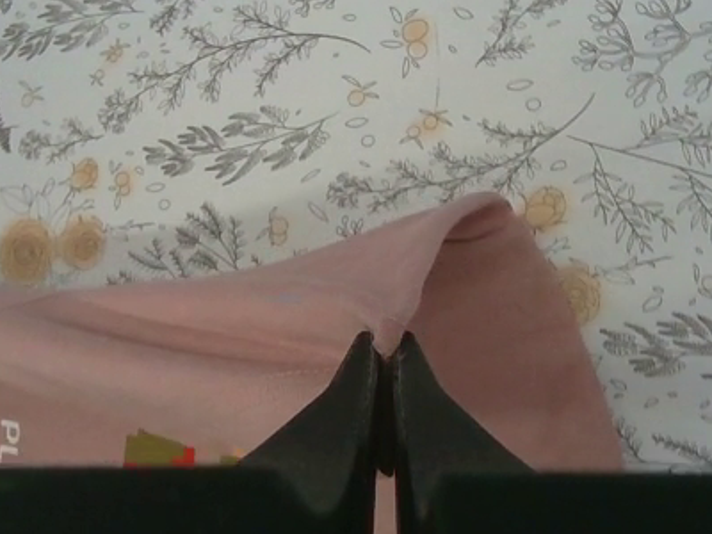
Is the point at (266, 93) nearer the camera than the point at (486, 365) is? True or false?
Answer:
False
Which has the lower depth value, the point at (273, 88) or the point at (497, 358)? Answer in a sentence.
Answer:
I'd say the point at (497, 358).
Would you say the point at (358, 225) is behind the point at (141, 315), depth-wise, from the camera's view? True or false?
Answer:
True
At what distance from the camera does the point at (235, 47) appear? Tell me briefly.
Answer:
Roughly 14.5 inches from the viewpoint.
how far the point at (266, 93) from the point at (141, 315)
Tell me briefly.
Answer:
Around 6.4 inches.
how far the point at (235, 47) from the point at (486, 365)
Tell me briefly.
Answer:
Best guess: 8.6 inches.
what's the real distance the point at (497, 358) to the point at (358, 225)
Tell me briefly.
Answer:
4.2 inches
